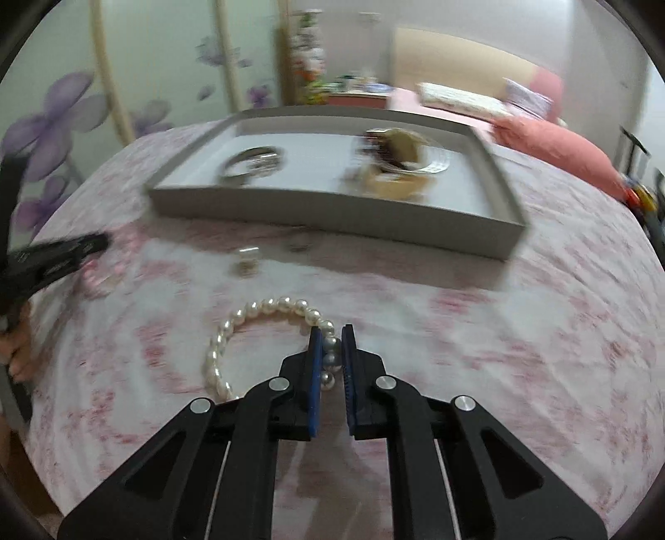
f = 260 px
the spot at pixel (526, 369) depth from viewpoint (millimetres): 107
farther target (the tray seen at (333, 220), the spot at pixel (263, 99)): spot at pixel (263, 99)
est. distance the spot at pixel (260, 131) to the tray seen at (333, 220) (millimetres): 239
nearest pick (the spot at pixel (427, 207), the spot at pixel (312, 108)): spot at pixel (427, 207)
the spot at pixel (260, 131) camera depth (millimetres): 312
the spot at pixel (427, 207) to the spot at pixel (526, 369) straight line (millimetres): 113
camera range to the spot at pixel (359, 374) (millimetres): 79
